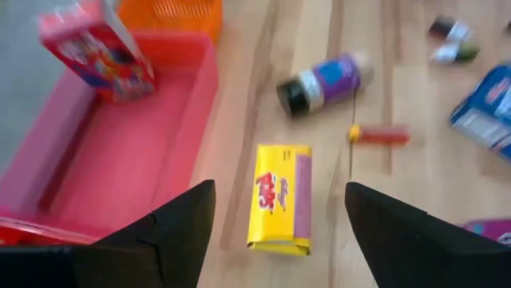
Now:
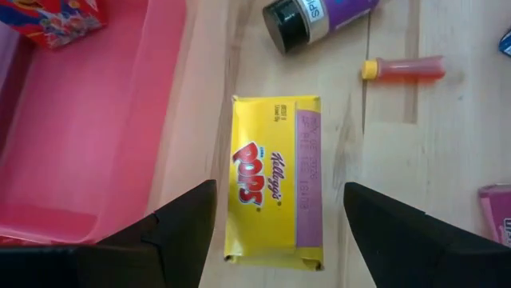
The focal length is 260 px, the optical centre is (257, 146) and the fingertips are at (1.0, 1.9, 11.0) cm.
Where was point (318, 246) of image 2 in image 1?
[308, 237]
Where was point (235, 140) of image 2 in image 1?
[258, 170]
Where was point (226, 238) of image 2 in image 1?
[249, 231]
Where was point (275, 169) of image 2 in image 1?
[282, 188]
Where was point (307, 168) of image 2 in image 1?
[302, 189]
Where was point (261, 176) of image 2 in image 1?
[273, 192]
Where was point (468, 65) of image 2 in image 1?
[428, 134]
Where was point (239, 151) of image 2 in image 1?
[261, 177]
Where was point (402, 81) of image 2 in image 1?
[380, 143]
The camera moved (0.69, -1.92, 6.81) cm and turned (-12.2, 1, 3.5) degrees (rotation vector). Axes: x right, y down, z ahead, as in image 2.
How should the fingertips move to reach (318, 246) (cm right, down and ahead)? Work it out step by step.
Match in image 1: (308, 237)
Lens distortion: small
With the camera's turn undone = (308, 237) rotated by (12.2, -1, -3.5) degrees = (305, 175)
Parallax in y = 175 - 246 = -71 px
Pixels from centre = 175 - 146 = 29 px
Depth = (focal length * move down - pixels from centre * move ahead) / parallax = (260 * (-1.92) - 29 * 6.81) / (-71) = (-499.2 - 197.49) / (-71) = -696.69 / (-71) = 9.8 cm
Right of the camera = (x - centre x) * depth / focal length = (318 - 257) * 9.8 / 260 = 2.3 cm
Down from the camera = (y - centre y) * depth / focal length = (246 - 146) * 9.8 / 260 = 3.8 cm
Offset = (right, down, depth) - fingertips = (2.3, 3.8, 9.8) - (1.0, 1.9, 11.0) = (1.3, 1.9, -1.2) cm
If I closed now, would that point be between the fingertips? maybe
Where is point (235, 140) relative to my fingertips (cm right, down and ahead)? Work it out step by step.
Match in image 1: (258, 170)
Lens distortion: small
With the camera's turn undone = (258, 170) rotated by (12.2, -1, -3.5) degrees = (253, 114)
Parallax in y = 114 - 140 = -26 px
Pixels from centre = 114 - 146 = -32 px
Depth = (focal length * move down - pixels from centre * move ahead) / parallax = (260 * (-1.92) - (-32) * 6.81) / (-26) = (-499.2 - (-217.92)) / (-26) = -281.28 / (-26) = 10.8 cm
Right of the camera = (x - centre x) * depth / focal length = (235 - 257) * 10.8 / 260 = -0.9 cm
Down from the camera = (y - centre y) * depth / focal length = (140 - 146) * 10.8 / 260 = -0.2 cm
Offset = (right, down, depth) - fingertips = (-0.9, -0.2, 10.8) - (1.0, 1.9, 11.0) = (-1.9, -2.1, -0.2) cm
If I closed now, would that point be between the fingertips? no
